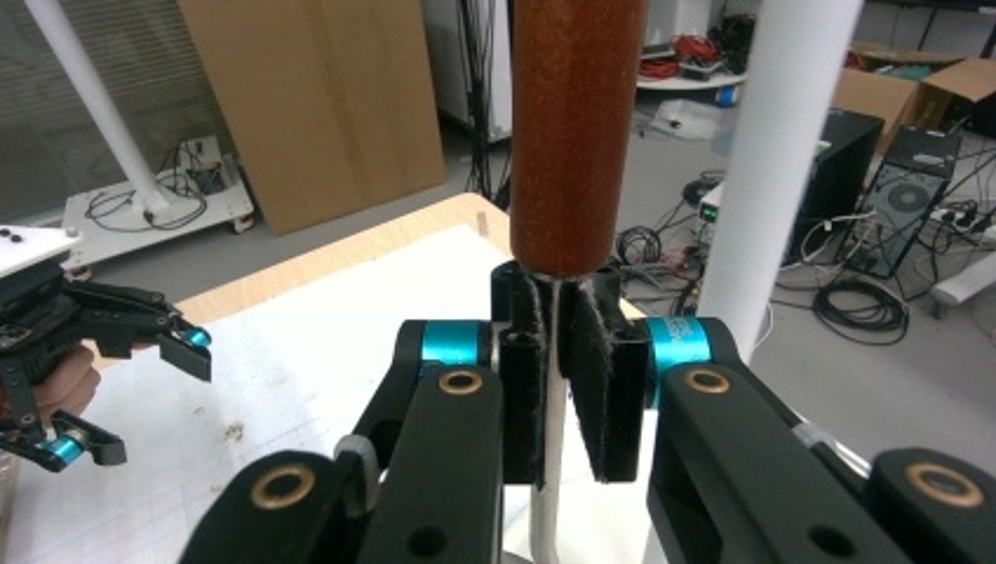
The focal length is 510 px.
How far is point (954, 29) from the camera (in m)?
2.25
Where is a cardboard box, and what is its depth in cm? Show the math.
Pixel: (315, 64)
Edges: (226, 119), (425, 56)
Size in pixels = sqrt((425 - 226)^2 + (119 - 56)^2) = 209 px
Physical size: about 71.9 cm
Depth = focal length * physical size / size in pixels = 510 * 71.9 / 209 = 175.4 cm
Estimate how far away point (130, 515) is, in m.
0.40
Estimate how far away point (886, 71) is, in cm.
208.3
